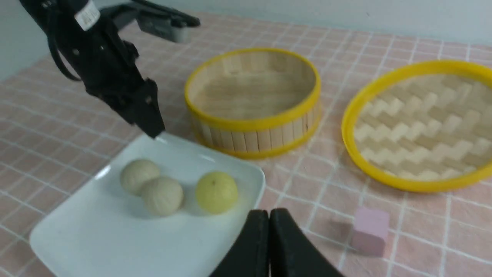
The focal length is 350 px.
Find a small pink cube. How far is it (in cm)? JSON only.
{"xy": [371, 221], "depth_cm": 38.5}
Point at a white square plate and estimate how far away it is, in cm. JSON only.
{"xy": [100, 239], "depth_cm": 45.2}
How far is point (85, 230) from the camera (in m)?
0.463
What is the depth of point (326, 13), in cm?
82.5
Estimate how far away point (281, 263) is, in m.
0.084
